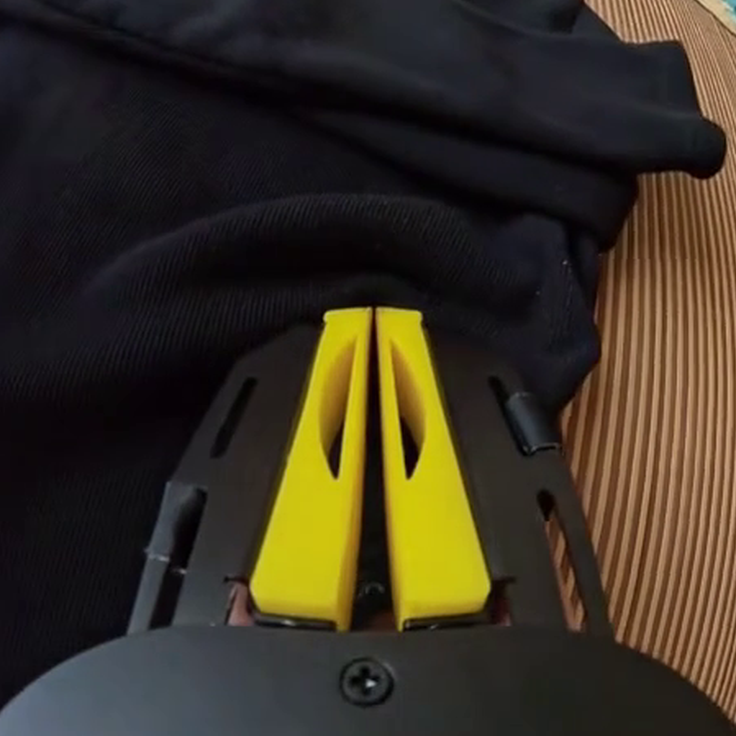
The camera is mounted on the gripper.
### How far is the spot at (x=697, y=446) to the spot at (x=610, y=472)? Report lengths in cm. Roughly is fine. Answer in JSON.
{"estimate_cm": 7}

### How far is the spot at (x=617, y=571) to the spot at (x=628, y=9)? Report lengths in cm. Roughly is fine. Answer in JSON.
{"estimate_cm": 54}

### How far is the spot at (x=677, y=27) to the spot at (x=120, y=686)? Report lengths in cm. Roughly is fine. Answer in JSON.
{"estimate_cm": 70}

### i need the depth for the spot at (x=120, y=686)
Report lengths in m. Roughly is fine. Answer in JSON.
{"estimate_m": 0.05}

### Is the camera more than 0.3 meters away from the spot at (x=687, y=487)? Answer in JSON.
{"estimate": false}

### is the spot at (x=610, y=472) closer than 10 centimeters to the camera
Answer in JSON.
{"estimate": false}

